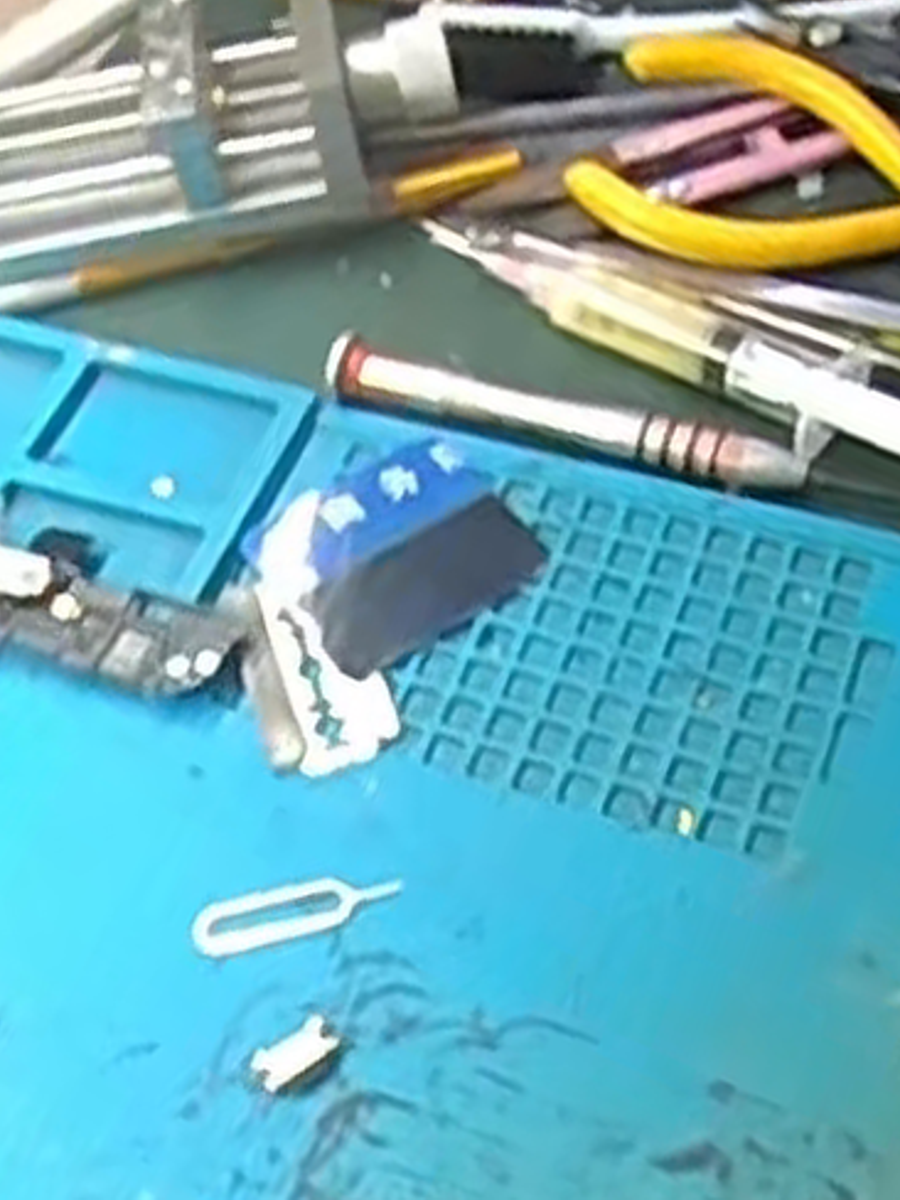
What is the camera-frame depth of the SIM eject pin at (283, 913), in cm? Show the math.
Opposite edges: (189, 934), (403, 884)
Actual size across the line of sight ~ 3.5 cm
Apparent size = sqrt((403 - 189)**2 + (934 - 884)**2) = 220 px
Focal length ~ 1870 px
Distance from the camera = focal length * actual size / apparent size = 1870 * 3.5 / 220 = 29.8 cm
